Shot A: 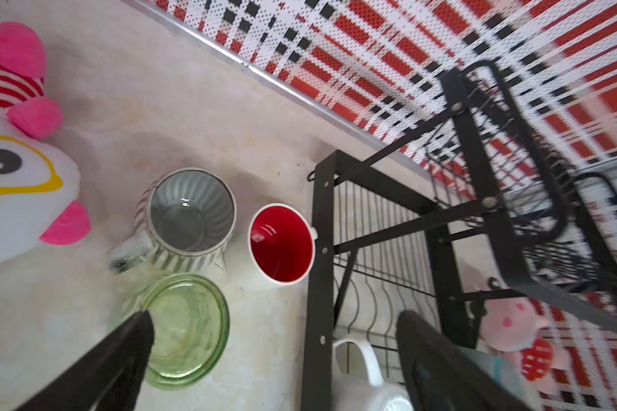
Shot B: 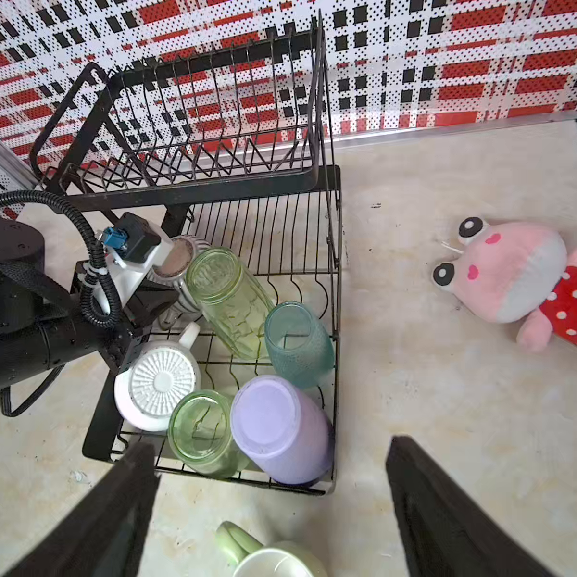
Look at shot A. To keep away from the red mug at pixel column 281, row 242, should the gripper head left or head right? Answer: left
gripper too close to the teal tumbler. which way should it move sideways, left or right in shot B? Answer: left
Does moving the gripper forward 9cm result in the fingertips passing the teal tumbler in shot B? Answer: no
